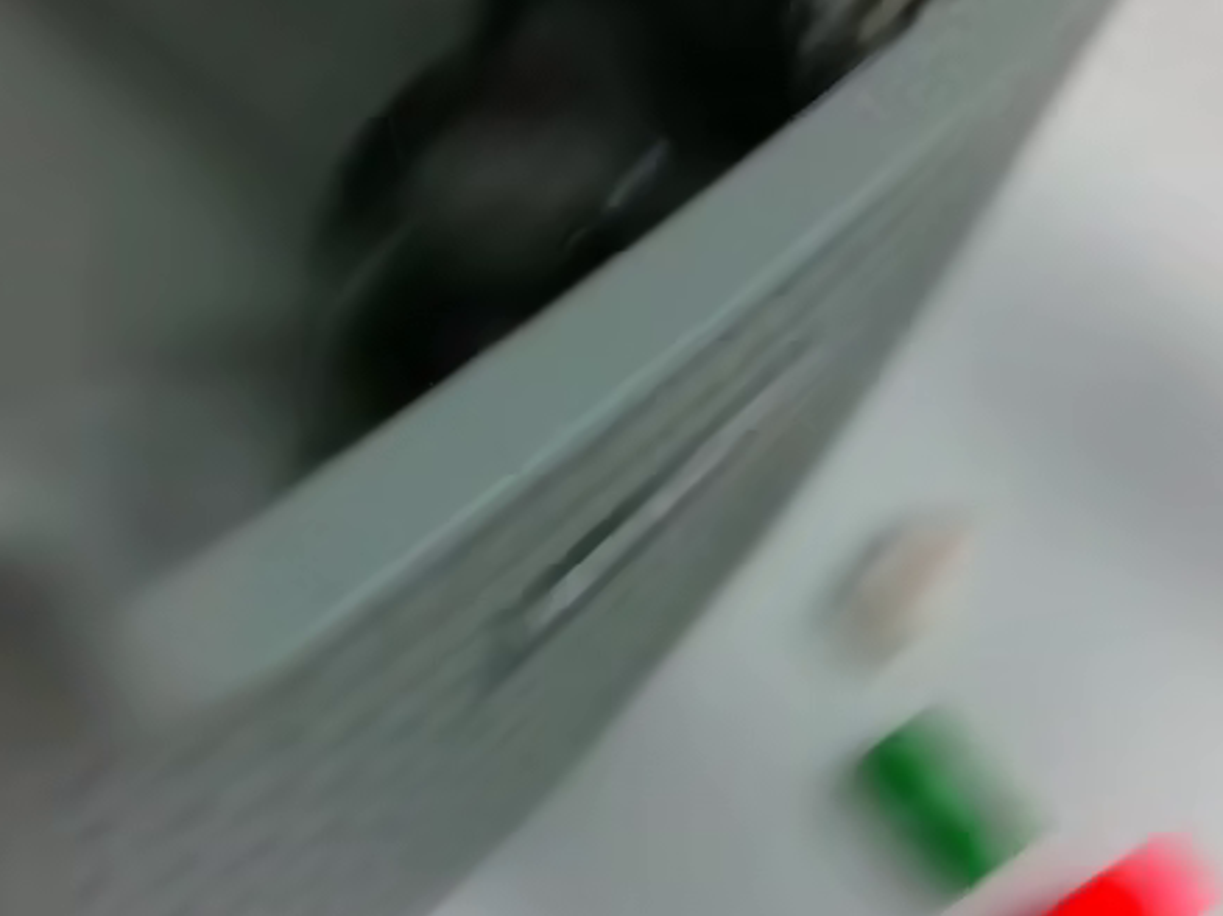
### In the picture, is moving to the green block at column 956, row 819 from the centre a move away from or towards the left edge?
[1] away from
[2] towards
1

### Sorting the image centre and the green block at column 956, row 819 by x descending, which comes first, the object or the centre?
[1] the centre
[2] the object
2

